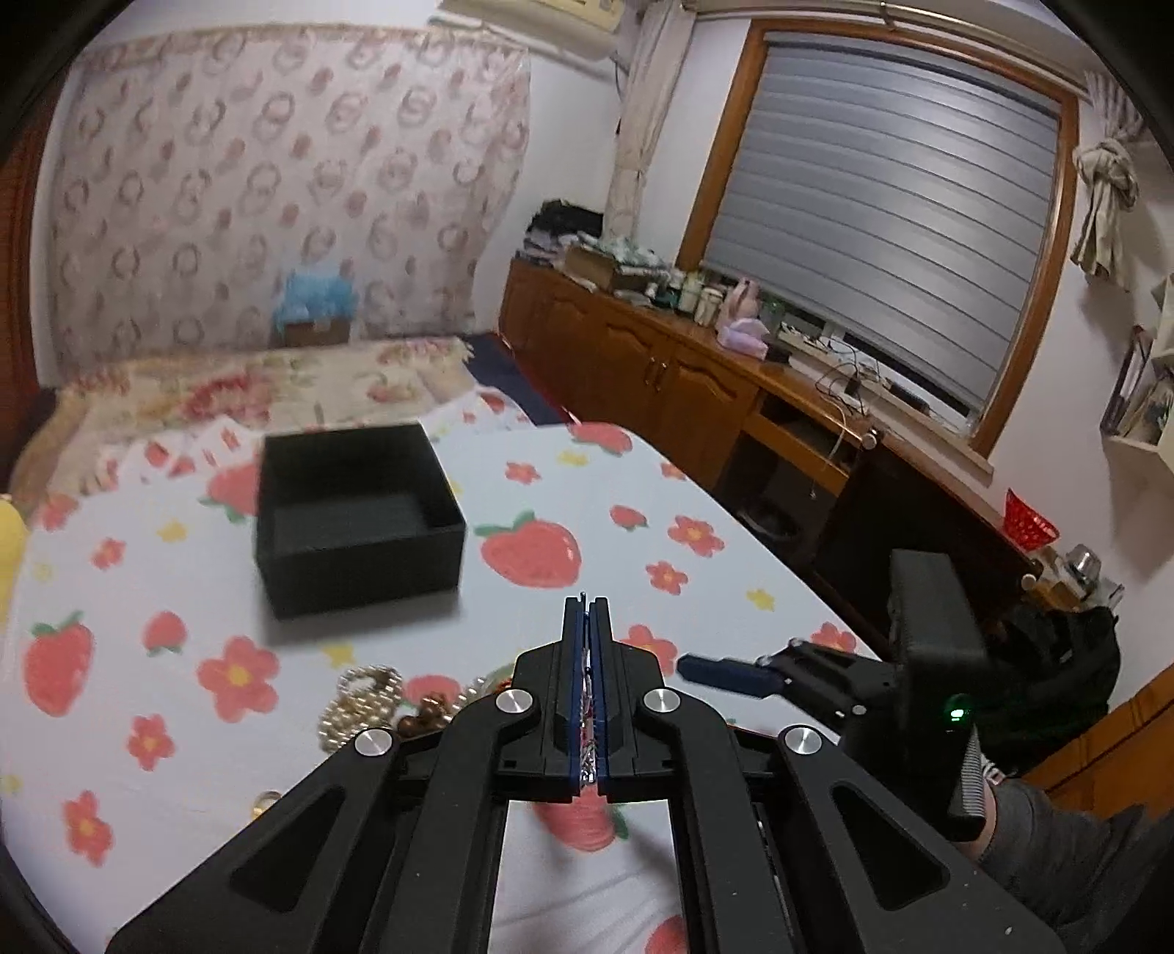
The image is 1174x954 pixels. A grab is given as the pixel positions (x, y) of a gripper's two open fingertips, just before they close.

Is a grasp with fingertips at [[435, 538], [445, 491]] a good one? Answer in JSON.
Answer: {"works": false, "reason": "finger_hits_object"}

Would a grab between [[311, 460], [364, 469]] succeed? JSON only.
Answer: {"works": false, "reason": "finger_hits_object"}

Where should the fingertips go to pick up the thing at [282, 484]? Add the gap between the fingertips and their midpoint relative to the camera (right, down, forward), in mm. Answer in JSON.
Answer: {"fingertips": [[242, 528], [291, 526]], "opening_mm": 37, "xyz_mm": [-211, 19, 243]}

